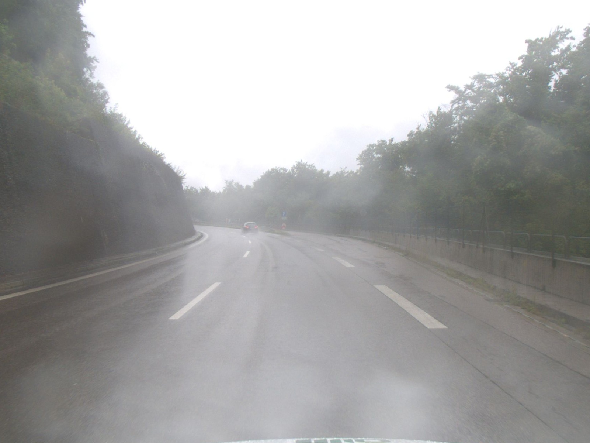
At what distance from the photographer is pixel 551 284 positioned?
11.8 m

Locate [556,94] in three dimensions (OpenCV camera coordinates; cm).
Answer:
(1985, -919, 4457)

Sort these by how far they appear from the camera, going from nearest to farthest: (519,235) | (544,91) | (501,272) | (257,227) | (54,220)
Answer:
1. (501,272)
2. (54,220)
3. (519,235)
4. (544,91)
5. (257,227)

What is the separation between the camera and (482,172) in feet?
88.0

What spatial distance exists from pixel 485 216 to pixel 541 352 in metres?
22.0

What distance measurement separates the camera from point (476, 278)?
1505cm

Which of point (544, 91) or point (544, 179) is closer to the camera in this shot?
point (544, 179)

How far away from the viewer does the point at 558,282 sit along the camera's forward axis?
1141 centimetres

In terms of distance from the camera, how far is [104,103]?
3216 centimetres

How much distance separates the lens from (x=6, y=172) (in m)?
17.1

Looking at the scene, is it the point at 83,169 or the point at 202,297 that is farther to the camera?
the point at 83,169

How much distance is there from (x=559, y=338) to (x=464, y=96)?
187 ft

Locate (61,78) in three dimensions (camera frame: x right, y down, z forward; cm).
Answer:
(-1762, -1024, 4539)

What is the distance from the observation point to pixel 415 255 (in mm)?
26516

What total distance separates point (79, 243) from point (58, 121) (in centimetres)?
761

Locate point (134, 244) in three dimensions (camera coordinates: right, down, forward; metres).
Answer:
(-7.92, 1.09, 29.57)

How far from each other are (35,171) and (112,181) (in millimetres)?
9266

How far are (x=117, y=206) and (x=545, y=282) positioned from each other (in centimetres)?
2106

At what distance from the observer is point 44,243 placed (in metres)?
18.5

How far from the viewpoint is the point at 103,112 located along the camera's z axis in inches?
1272

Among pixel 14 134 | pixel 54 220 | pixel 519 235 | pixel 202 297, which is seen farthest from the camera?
pixel 519 235

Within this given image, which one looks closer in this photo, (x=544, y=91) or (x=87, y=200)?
(x=87, y=200)

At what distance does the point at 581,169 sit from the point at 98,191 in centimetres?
2210
